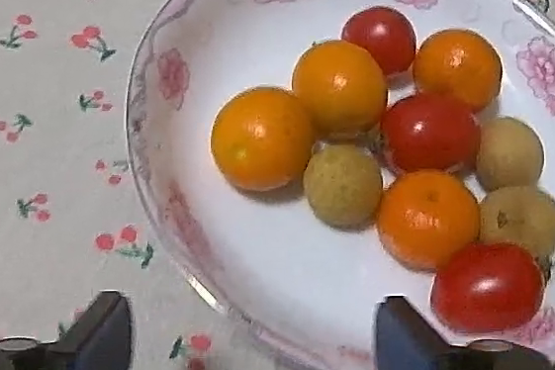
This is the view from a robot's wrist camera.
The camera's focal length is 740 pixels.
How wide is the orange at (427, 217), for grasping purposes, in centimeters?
Around 3.3cm

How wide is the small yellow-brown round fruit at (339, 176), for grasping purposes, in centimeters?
Around 2.5cm

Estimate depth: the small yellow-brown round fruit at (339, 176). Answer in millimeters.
Around 237mm

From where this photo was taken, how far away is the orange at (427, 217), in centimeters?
Around 23.3cm

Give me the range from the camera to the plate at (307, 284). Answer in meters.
Around 0.238m

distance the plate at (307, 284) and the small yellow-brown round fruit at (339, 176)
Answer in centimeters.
Around 3.7cm

